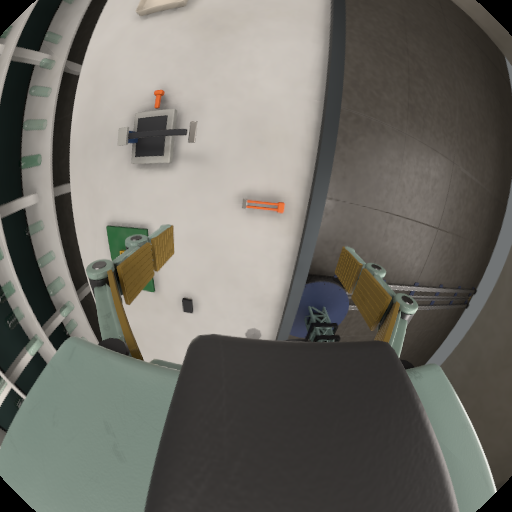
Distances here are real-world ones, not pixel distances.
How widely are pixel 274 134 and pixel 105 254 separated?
0.532 metres

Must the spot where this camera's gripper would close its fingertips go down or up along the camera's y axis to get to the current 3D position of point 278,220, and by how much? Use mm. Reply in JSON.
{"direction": "up", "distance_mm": 69}

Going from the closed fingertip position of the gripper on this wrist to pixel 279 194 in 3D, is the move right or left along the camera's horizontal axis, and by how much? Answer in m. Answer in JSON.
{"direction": "right", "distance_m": 0.046}

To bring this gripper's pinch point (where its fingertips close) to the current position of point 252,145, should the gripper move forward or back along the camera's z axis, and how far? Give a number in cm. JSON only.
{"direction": "forward", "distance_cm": 15.4}

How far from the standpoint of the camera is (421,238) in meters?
1.284

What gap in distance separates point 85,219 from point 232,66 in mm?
531

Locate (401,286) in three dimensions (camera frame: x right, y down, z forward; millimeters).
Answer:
(1260, 264, 1436)

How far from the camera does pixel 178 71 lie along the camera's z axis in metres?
0.280

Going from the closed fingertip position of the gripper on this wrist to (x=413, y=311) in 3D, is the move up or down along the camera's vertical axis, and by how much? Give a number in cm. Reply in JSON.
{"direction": "down", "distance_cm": 4.5}

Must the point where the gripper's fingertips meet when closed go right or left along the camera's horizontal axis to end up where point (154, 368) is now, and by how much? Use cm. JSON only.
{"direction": "left", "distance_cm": 2.5}

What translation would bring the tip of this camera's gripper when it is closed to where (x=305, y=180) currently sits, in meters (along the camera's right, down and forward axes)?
(0.099, -0.147, 0.183)

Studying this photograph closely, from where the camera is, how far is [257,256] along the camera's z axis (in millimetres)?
464

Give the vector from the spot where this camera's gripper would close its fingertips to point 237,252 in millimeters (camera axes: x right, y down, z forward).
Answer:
(-44, -1, 255)

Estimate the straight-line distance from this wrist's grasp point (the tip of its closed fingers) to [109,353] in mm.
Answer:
175

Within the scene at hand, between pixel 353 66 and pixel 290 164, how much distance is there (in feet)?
4.057

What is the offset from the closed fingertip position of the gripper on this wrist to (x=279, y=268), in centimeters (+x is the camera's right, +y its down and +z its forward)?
(5.4, 3.6, 27.1)

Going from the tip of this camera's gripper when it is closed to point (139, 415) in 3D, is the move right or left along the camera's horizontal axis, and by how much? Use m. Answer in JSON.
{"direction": "left", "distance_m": 0.024}

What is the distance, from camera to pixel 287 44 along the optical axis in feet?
0.830

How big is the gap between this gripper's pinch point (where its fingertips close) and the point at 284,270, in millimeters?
285

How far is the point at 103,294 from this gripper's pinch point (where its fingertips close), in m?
0.146
